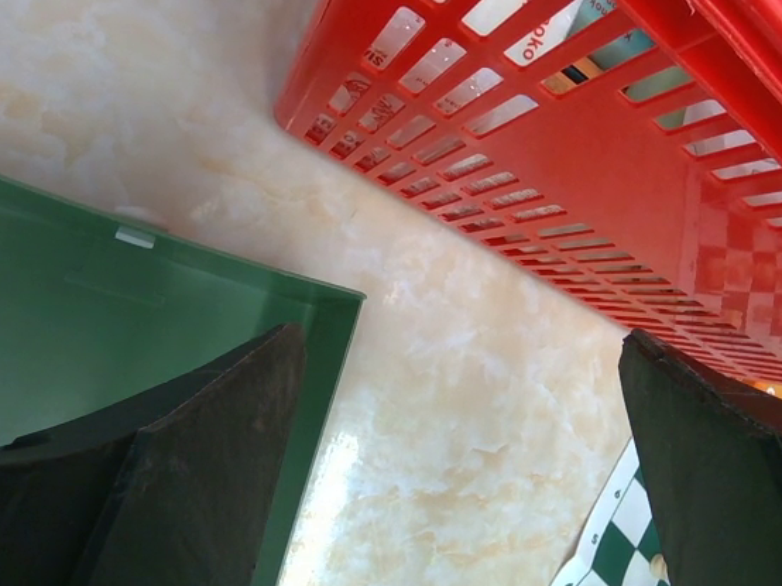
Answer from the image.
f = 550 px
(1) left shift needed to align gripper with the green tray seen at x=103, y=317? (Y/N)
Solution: Y
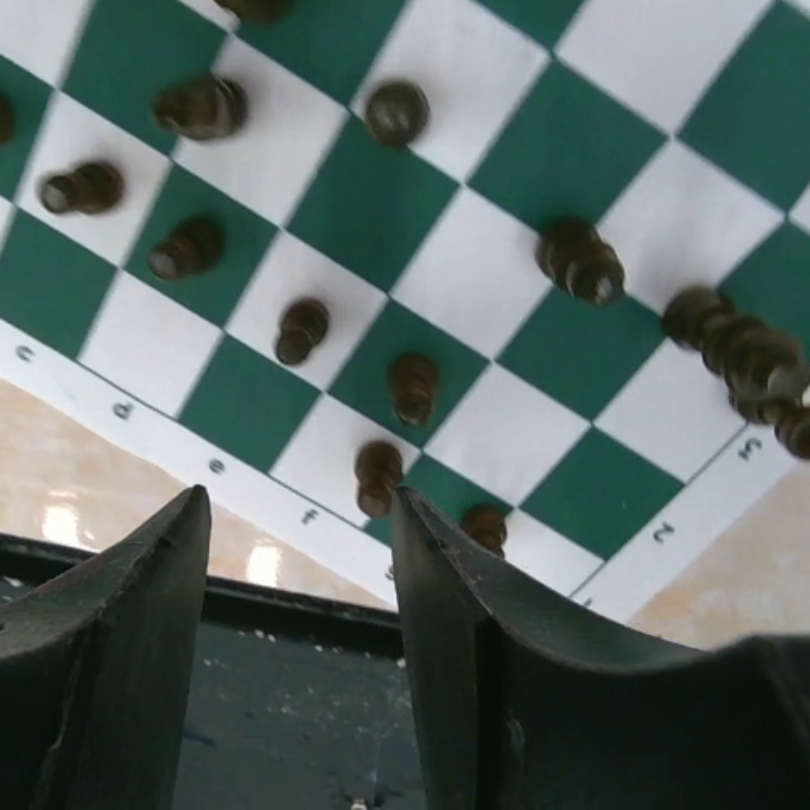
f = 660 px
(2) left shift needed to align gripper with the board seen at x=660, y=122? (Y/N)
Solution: N
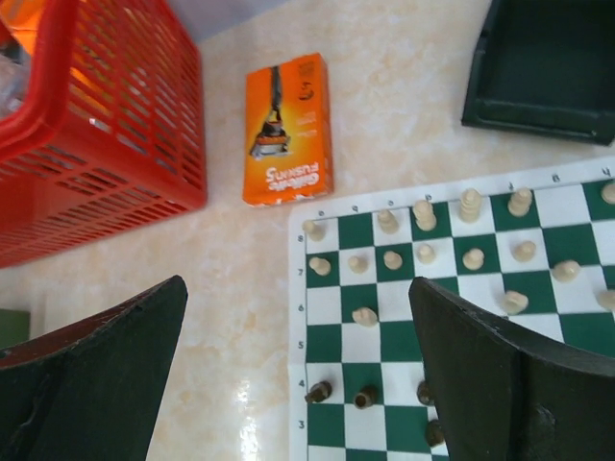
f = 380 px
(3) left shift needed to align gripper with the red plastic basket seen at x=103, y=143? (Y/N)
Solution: Y
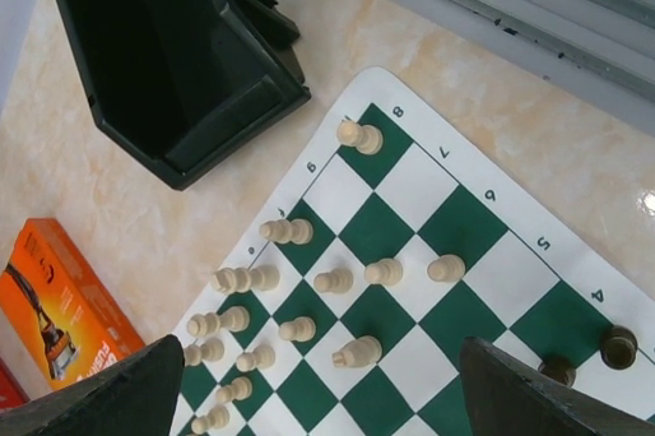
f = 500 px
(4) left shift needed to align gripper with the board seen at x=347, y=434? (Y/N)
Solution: N
